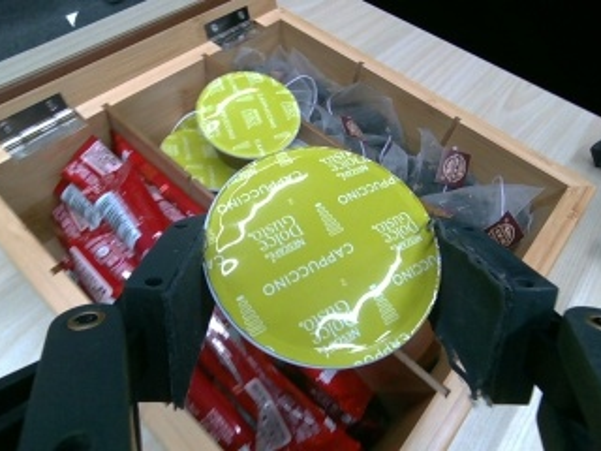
> Depth-wise, which is further back, the spot at pixel column 461, row 318 or the spot at pixel column 365, row 389?
Between the spot at pixel column 461, row 318 and the spot at pixel column 365, row 389, the one lying at greater depth is the spot at pixel column 365, row 389.
> Has the yellow-green Cappuccino capsule at column 320, row 252 got more than 7.1 inches of space between it and the camera? Return a boolean.
false
> am i right that the spot at pixel column 588, row 232 is further from camera than the spot at pixel column 241, row 209
Return a boolean.
true
> camera to the spot at pixel column 295, row 111 distance pls
The range from the camera to the spot at pixel column 295, row 111 is 8.4 inches.
